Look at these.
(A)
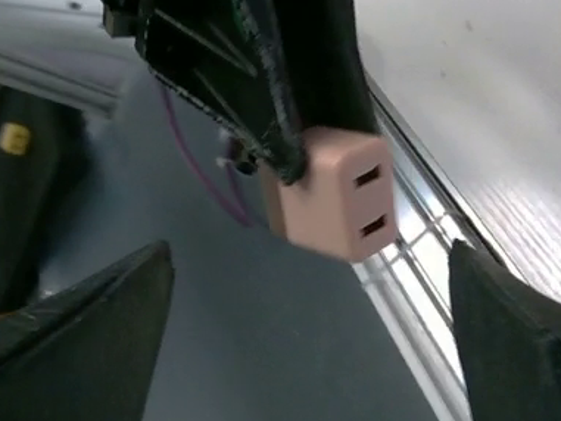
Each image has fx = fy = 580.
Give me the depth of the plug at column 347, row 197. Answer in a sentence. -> The distance from the camera to the plug at column 347, row 197 is 18.1 cm.
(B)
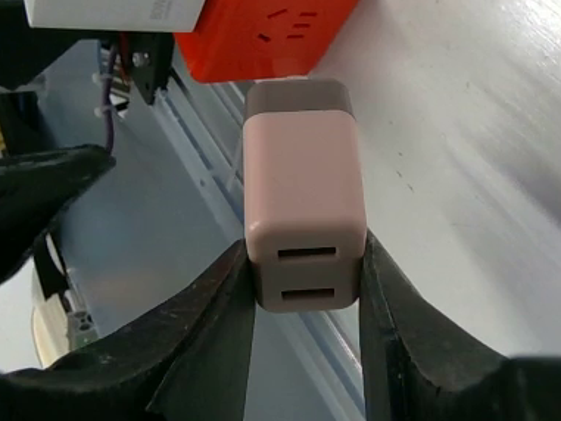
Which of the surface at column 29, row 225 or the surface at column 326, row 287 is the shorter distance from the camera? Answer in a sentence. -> From the camera's viewpoint, the closer of the surface at column 29, row 225 and the surface at column 326, row 287 is the surface at column 326, row 287.
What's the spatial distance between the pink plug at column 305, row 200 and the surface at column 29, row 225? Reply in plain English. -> Straight-line distance, the pink plug at column 305, row 200 to the surface at column 29, row 225: 16.4 cm.
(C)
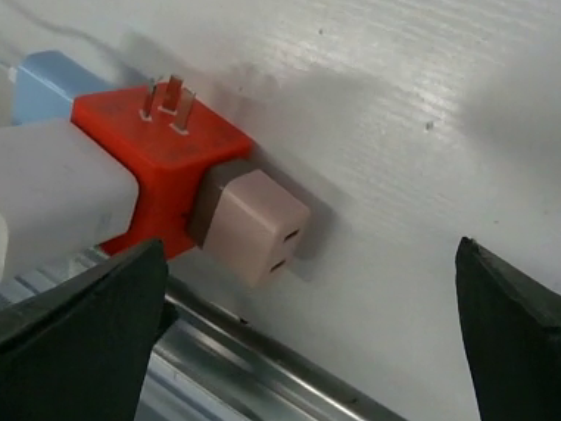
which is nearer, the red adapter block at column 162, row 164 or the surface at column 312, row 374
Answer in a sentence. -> When the red adapter block at column 162, row 164 and the surface at column 312, row 374 are compared by distance to the camera, the closer is the red adapter block at column 162, row 164.
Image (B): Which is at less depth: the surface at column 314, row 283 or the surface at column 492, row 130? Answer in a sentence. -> In the comparison between the surface at column 314, row 283 and the surface at column 492, row 130, the closer to the camera is the surface at column 314, row 283.
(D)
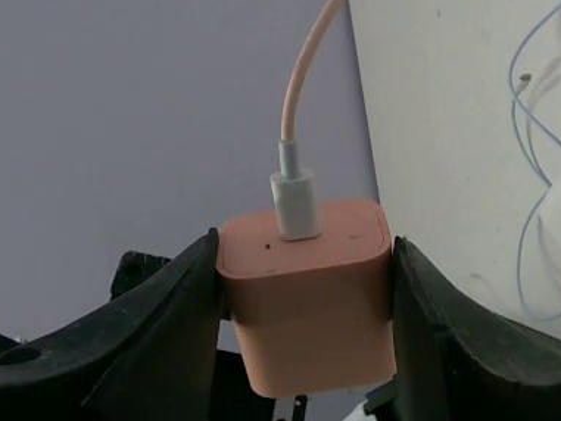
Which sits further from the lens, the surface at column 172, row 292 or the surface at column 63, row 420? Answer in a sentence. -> Measured from the camera, the farther of the surface at column 63, row 420 and the surface at column 172, row 292 is the surface at column 172, row 292.
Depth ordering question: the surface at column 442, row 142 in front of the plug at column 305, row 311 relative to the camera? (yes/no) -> no
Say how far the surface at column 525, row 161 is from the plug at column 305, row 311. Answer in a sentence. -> As the crow flies, the surface at column 525, row 161 to the plug at column 305, row 311 is 40.6 cm.
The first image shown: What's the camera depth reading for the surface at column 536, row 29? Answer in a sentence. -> The surface at column 536, row 29 has a depth from the camera of 37.4 cm.
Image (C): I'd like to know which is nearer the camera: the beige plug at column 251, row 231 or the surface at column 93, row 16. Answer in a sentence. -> Comparing the beige plug at column 251, row 231 and the surface at column 93, row 16, the smaller distance from the camera belongs to the beige plug at column 251, row 231.
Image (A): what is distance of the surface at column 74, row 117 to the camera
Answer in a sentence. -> Relative to the camera, the surface at column 74, row 117 sits at a depth of 88.6 cm.
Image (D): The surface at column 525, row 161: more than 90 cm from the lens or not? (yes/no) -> no
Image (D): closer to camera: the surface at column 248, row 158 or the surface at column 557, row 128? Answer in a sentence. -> Depth-wise, of the surface at column 248, row 158 and the surface at column 557, row 128, the nearer is the surface at column 557, row 128.
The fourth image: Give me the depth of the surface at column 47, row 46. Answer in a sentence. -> Measured from the camera, the surface at column 47, row 46 is 69.9 cm away.
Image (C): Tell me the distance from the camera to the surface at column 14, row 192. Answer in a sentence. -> The surface at column 14, row 192 appears at a camera distance of 20.8 cm.
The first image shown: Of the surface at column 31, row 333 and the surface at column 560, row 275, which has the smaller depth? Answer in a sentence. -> The surface at column 31, row 333 and the surface at column 560, row 275 differ in depth, and the closer of them is the surface at column 31, row 333.
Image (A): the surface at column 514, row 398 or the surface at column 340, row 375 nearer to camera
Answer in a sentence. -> The surface at column 514, row 398 and the surface at column 340, row 375 differ in depth, and the closer of them is the surface at column 514, row 398.
